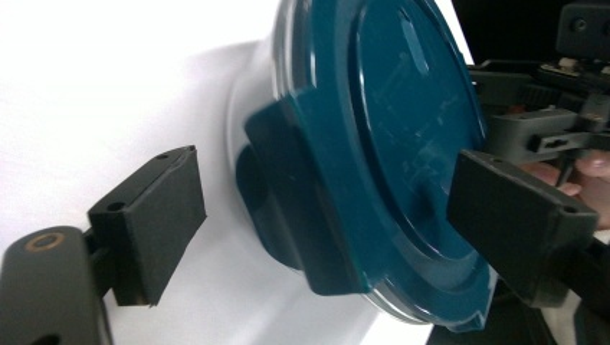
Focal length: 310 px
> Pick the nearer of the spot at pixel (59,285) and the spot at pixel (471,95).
The spot at pixel (59,285).
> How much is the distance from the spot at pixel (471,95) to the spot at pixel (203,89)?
~12.8 centimeters.
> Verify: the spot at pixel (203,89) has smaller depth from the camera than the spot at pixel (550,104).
Yes.
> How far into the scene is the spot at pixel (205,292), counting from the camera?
~11.4 centimeters.
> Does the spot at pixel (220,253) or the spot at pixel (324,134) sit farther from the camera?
The spot at pixel (220,253).
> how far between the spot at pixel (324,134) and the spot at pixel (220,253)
~7.7 centimeters.
